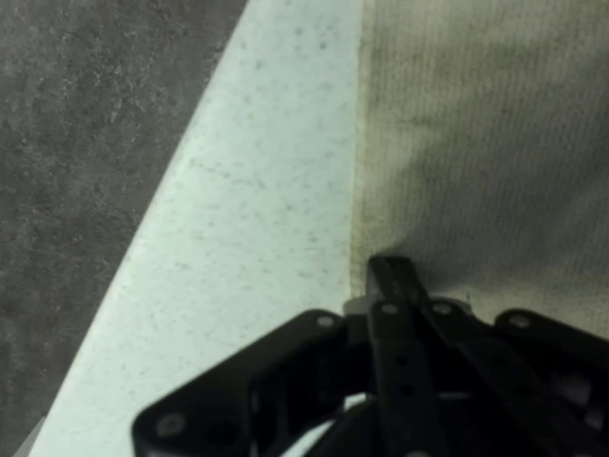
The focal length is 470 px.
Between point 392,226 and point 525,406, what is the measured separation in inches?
3.24

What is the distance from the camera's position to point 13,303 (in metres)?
1.610

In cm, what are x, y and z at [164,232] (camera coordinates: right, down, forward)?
(-5.4, 0.2, 18.1)

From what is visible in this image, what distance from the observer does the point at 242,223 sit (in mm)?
172

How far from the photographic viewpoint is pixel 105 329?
0.714 feet

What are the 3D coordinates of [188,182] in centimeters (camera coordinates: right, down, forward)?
(-4.2, -1.7, 16.7)

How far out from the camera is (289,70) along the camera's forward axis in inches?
5.52

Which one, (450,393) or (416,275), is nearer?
(450,393)

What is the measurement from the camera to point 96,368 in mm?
235

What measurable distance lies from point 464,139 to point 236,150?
0.073 metres

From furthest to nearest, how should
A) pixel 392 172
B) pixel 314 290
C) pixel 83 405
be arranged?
pixel 83 405
pixel 314 290
pixel 392 172

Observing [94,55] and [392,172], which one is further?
[94,55]

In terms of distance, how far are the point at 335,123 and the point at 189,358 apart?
134 mm

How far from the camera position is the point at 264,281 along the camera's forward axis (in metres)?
0.185

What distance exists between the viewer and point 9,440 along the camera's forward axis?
2.159m

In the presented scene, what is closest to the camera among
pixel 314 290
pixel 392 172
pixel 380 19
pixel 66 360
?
pixel 380 19

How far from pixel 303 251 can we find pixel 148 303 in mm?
78

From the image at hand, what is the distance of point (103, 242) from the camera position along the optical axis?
140.1cm

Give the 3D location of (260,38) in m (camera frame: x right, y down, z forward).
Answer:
(-0.013, -0.056, 0.137)

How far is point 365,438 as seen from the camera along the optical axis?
85mm

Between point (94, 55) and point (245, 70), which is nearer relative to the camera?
point (245, 70)

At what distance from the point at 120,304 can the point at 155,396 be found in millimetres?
62

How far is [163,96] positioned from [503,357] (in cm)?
114.3
